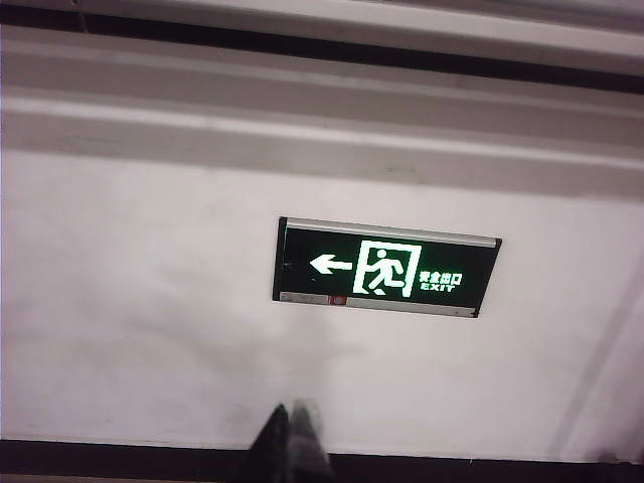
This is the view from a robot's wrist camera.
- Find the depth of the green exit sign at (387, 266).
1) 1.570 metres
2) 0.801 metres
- 2
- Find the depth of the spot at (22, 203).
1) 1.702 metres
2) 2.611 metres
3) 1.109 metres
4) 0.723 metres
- 4
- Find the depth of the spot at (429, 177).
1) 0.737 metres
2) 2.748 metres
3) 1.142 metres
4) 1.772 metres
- 1
